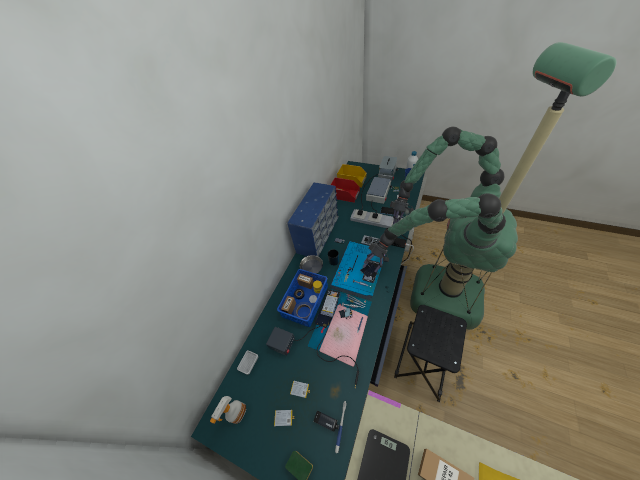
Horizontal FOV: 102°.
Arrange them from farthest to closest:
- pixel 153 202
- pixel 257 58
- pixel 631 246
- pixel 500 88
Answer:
pixel 631 246, pixel 500 88, pixel 257 58, pixel 153 202

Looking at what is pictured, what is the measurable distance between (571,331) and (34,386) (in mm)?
2923

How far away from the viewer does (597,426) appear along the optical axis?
5.244ft

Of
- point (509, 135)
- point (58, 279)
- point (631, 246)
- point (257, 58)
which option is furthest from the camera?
point (631, 246)

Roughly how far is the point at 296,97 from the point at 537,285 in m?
2.445

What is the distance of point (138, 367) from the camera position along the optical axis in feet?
2.786

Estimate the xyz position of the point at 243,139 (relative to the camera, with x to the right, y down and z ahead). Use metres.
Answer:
(-0.314, -0.412, 1.062)

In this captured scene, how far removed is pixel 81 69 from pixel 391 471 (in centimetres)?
154.9

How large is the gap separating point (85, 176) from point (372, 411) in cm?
131.2

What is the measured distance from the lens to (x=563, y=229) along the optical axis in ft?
8.384

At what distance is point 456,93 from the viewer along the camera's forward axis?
213.4 cm

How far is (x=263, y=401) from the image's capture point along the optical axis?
121.6 centimetres

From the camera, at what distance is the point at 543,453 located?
1548 mm

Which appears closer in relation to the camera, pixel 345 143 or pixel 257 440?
pixel 257 440

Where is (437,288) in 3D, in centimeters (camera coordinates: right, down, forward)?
(94.8, 39.1, 208.9)

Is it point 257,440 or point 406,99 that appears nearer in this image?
point 257,440

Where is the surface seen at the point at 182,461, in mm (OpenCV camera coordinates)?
(-525, 846, 989)

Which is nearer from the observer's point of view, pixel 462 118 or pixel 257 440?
pixel 257 440

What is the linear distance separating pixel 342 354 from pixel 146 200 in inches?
42.53

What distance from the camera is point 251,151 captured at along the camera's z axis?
1126 mm

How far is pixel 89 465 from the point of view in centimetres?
63.6

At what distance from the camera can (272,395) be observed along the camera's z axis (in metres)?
1.228

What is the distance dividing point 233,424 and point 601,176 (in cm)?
323.5
